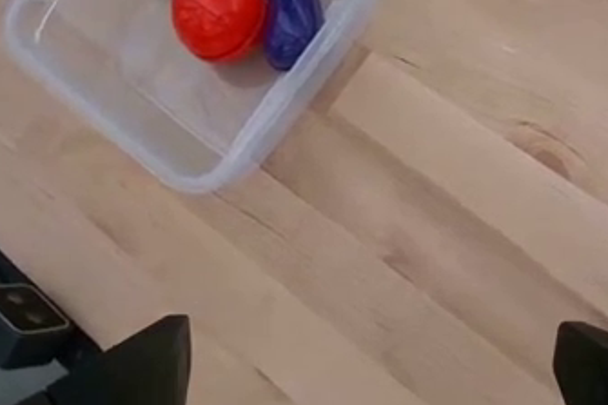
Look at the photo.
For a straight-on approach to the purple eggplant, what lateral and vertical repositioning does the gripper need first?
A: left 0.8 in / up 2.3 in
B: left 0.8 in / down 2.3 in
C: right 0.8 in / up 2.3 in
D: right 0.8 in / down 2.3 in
A: left 0.8 in / up 2.3 in
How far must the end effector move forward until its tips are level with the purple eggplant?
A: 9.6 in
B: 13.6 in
A: 9.6 in
